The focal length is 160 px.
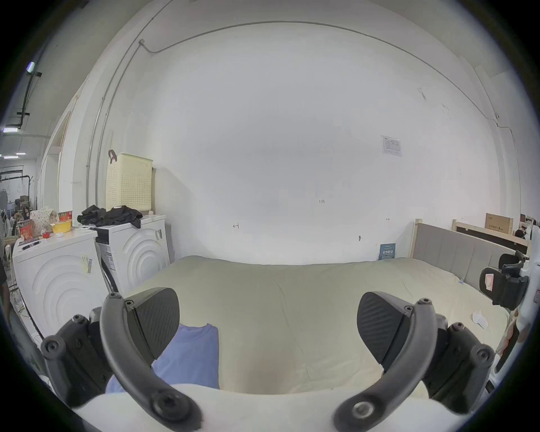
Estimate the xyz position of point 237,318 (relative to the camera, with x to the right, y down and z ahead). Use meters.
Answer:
(-0.131, 0.410, 0.549)

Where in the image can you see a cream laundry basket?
[128,180]

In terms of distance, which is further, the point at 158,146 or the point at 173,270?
the point at 158,146

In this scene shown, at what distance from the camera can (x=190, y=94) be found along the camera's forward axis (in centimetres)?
110.5

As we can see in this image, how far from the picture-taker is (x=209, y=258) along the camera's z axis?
1172 millimetres

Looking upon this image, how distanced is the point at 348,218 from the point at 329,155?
50.5 centimetres

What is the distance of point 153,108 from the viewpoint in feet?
3.755

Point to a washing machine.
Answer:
[137,251]

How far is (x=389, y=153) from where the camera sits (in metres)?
1.036

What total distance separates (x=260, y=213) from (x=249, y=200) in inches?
5.17

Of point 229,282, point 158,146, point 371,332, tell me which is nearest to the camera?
point 371,332

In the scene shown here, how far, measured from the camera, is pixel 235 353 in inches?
14.83

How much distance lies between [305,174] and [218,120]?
0.835 metres

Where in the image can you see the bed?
(292, 306)

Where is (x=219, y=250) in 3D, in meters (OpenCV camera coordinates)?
(-0.410, 0.272, 1.235)

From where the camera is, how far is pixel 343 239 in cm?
114.8

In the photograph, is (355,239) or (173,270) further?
(355,239)

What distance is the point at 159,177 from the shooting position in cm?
122.0

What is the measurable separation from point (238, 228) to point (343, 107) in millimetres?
1314

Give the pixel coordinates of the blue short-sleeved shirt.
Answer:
(193, 359)

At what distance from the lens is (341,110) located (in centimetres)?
102.9
